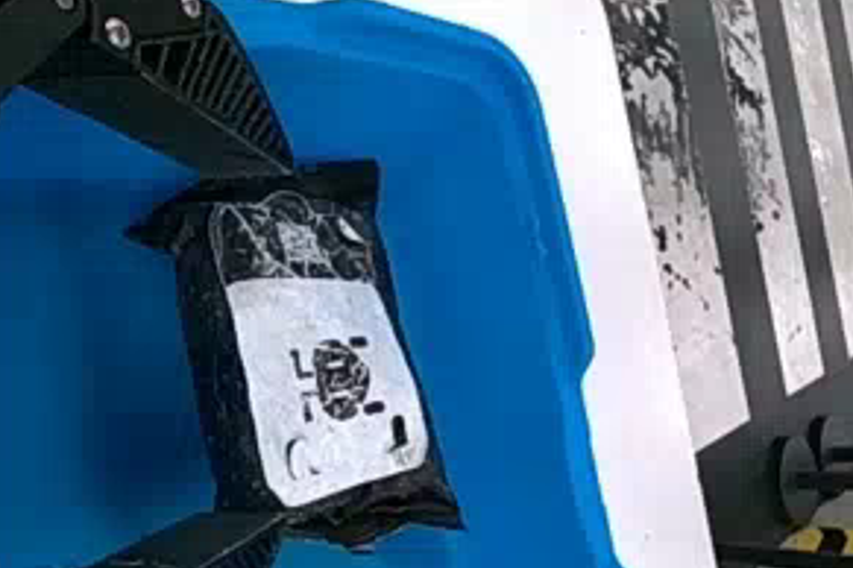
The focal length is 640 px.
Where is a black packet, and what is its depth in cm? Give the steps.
Location: (315, 414)
Opposite edges: (196, 388), (402, 339)
Size in the image = sqrt((402 - 196)^2 + (388 - 339)^2) = 212 px
True size ≈ 6.3 cm
Distance = focal length * true size / size in the image = 640 * 6.3 / 212 = 19.0 cm
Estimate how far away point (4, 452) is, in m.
0.170
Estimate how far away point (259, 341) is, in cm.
18.0
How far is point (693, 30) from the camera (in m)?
2.177
